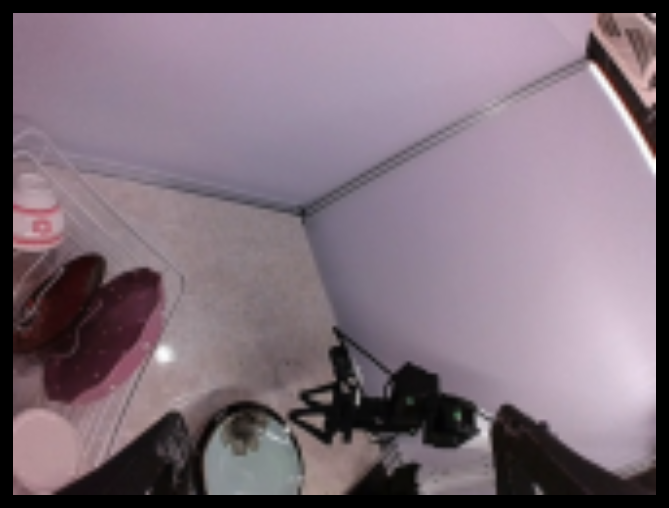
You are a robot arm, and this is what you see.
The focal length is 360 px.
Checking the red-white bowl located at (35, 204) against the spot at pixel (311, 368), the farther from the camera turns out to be the spot at pixel (311, 368).
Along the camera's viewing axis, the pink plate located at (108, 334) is 0.334 m out.
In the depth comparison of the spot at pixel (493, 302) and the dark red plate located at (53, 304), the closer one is the dark red plate located at (53, 304).
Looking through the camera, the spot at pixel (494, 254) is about 0.818 m away.
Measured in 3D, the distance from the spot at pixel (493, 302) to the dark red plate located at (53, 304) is 0.876 m.
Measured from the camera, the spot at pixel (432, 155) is 0.906 m away.
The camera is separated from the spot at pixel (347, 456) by 0.728 m.
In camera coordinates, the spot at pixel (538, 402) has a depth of 0.732 m.
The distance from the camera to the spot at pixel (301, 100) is 0.596 m.
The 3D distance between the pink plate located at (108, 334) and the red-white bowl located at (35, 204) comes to 0.172 m.
